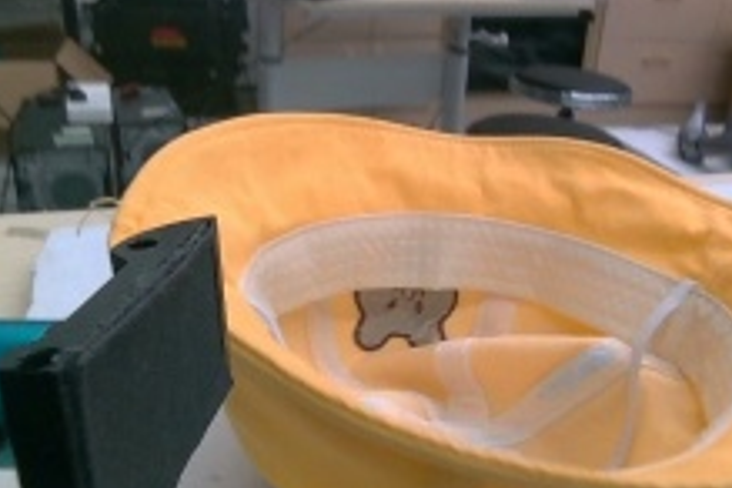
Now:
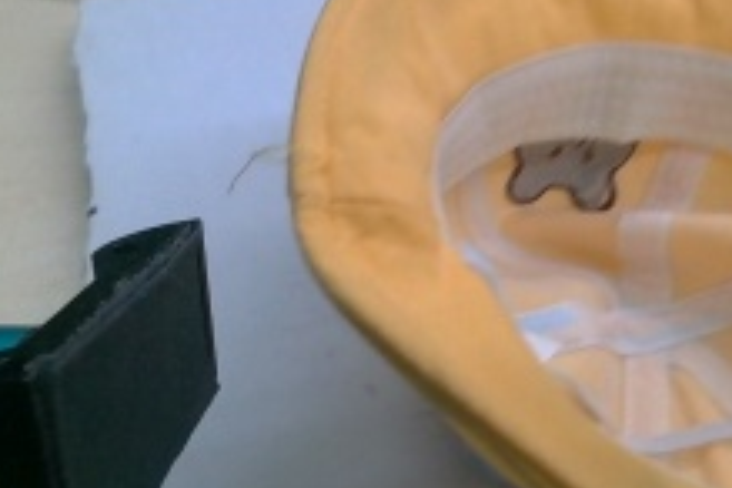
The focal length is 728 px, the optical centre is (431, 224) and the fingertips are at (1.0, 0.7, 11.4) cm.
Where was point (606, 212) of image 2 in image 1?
[428, 345]
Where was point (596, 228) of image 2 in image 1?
[419, 357]
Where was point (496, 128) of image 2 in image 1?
[325, 267]
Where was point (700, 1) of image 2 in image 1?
[485, 185]
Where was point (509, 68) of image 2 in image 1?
[331, 220]
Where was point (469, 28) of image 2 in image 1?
[294, 188]
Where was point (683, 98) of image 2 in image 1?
[481, 254]
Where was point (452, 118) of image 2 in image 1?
[276, 244]
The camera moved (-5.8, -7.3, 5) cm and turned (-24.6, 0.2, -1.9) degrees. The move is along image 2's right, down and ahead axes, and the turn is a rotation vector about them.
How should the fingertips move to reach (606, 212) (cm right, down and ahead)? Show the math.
Same point in image 1: (428, 345)
Lens distortion: small
Corrected for the turn = (428, 345) rotated by (24.6, -0.2, 1.9) degrees = (427, 27)
Parallax in y = 27 - 212 = -185 px
Pixels from centre = 27 - 224 = -197 px
Depth = (focal length * move down - pixels from centre * move ahead) / parallax = (728 * (-7.3) - (-197) * 5) / (-185) = (-5314.4 - (-985)) / (-185) = -4329.4 / (-185) = 23.4 cm
Right of the camera = (x - centre x) * depth / focal length = (606 - 431) * 23.4 / 728 = 5.6 cm
Down from the camera = (y - centre y) * depth / focal length = (212 - 224) * 23.4 / 728 = -0.4 cm
Offset = (right, down, depth) - fingertips = (5.6, -0.4, 23.4) - (1.0, 0.7, 11.4) = (4.6, -1.1, 12.0) cm
Between the fingers? no
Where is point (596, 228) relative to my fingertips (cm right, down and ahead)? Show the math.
Same point in image 1: (419, 357)
Lens distortion: small
Corrected for the turn = (419, 357) rotated by (24.6, -0.2, 1.9) degrees = (417, 39)
Parallax in y = 39 - 228 = -189 px
Pixels from centre = 39 - 224 = -185 px
Depth = (focal length * move down - pixels from centre * move ahead) / parallax = (728 * (-7.3) - (-185) * 5) / (-189) = (-5314.4 - (-925)) / (-189) = -4389.4 / (-189) = 23.2 cm
Right of the camera = (x - centre x) * depth / focal length = (596 - 431) * 23.2 / 728 = 5.3 cm
Down from the camera = (y - centre y) * depth / focal length = (228 - 224) * 23.2 / 728 = 0.1 cm
Offset = (right, down, depth) - fingertips = (5.3, 0.1, 23.2) - (1.0, 0.7, 11.4) = (4.3, -0.6, 11.8) cm
Between the fingers? no
